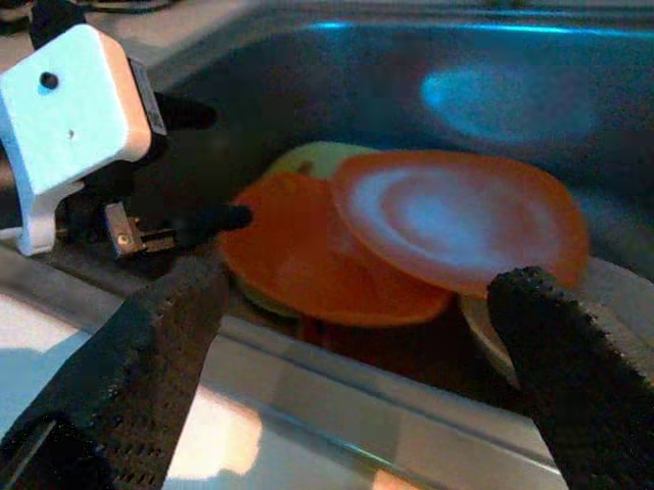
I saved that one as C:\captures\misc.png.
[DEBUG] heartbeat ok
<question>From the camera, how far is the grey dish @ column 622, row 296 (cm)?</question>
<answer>31 cm</answer>
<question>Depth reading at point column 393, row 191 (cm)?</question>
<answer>35 cm</answer>
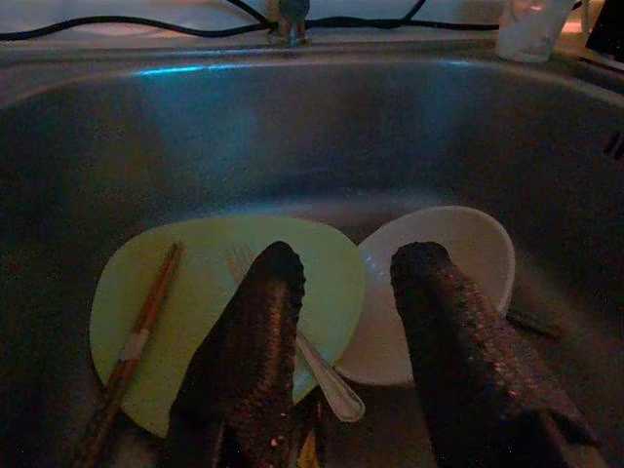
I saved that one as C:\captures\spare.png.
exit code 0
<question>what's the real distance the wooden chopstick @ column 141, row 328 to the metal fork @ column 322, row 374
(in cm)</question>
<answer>14 cm</answer>
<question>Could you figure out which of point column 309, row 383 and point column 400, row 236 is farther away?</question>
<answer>point column 400, row 236</answer>
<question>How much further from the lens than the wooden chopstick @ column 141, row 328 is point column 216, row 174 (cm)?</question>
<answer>9 cm</answer>
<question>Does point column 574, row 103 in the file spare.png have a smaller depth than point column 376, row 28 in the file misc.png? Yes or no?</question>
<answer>yes</answer>
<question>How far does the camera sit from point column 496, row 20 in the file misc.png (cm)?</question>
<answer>35 cm</answer>
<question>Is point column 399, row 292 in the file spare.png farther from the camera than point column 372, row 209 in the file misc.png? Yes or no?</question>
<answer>no</answer>
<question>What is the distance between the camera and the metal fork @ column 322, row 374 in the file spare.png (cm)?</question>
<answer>25 cm</answer>
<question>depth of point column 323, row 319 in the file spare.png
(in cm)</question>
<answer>29 cm</answer>
